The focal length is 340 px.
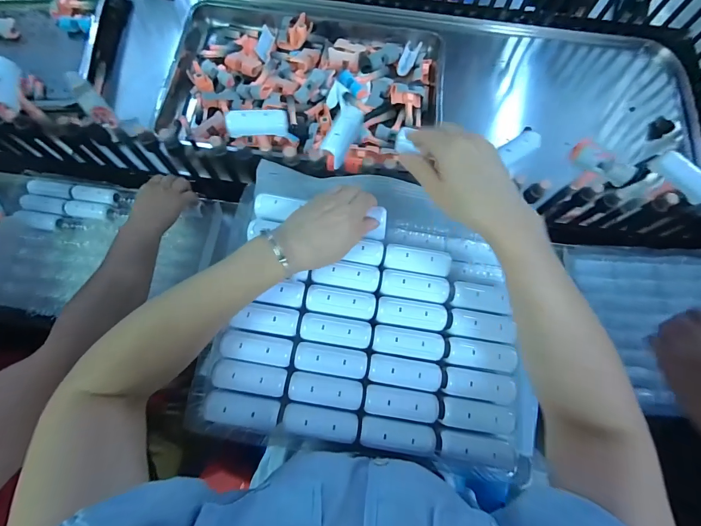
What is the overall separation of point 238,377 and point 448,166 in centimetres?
28.5

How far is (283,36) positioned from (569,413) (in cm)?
88.8

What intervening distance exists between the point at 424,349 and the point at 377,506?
0.152m

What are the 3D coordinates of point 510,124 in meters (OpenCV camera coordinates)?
(0.535, -0.464, 1.155)

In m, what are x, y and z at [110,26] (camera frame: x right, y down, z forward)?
(-0.545, -0.537, 0.784)

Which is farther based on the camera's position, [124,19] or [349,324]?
[124,19]

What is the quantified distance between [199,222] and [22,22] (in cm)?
69.1

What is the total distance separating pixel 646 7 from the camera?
806 millimetres

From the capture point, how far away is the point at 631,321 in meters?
0.583

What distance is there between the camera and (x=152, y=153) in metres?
0.579

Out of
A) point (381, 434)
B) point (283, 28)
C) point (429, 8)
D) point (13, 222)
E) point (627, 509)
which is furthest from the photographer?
point (429, 8)

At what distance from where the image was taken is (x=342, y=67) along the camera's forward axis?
756mm

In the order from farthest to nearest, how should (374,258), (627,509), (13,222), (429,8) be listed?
(429,8)
(13,222)
(374,258)
(627,509)

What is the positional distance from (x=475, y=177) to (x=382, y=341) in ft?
0.620

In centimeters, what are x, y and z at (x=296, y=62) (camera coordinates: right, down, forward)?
(-11.7, -43.9, 75.4)

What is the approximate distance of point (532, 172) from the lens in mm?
1256

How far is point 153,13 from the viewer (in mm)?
905

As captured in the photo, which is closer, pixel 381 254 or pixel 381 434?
pixel 381 434

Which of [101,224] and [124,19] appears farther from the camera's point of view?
[124,19]

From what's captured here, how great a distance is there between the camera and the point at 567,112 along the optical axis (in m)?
1.068

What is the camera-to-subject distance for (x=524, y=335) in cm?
31.2

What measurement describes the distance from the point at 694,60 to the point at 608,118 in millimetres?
198

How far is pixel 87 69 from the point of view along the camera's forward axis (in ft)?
2.372
